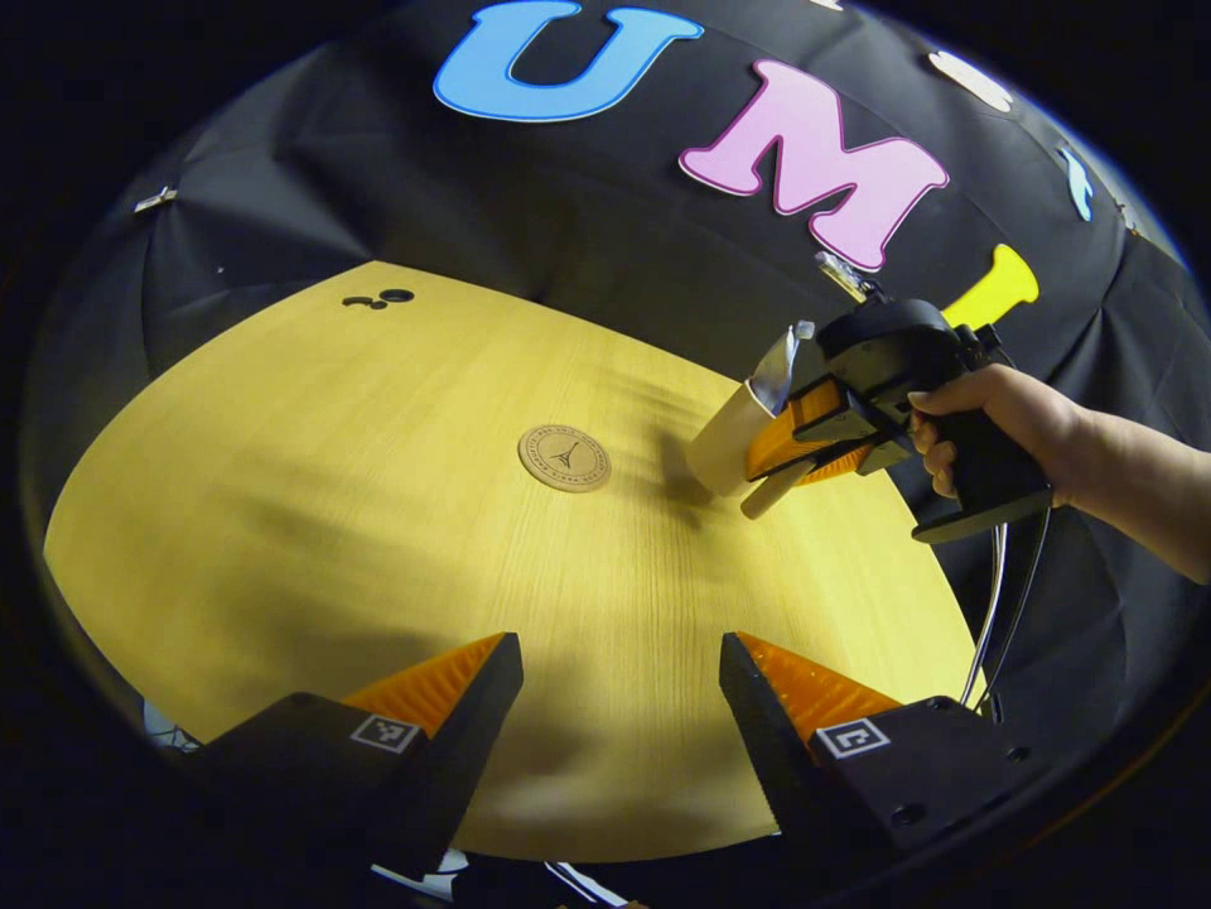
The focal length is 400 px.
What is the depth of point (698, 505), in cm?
41.6
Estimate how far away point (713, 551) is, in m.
0.37
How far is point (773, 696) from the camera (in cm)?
9.7
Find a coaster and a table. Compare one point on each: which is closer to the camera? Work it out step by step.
Coaster: at (567, 456), depth ≈ 38.5 cm
Table: at (324, 505), depth ≈ 23.1 cm
Depths: 23.1 < 38.5
Closer to the camera: table
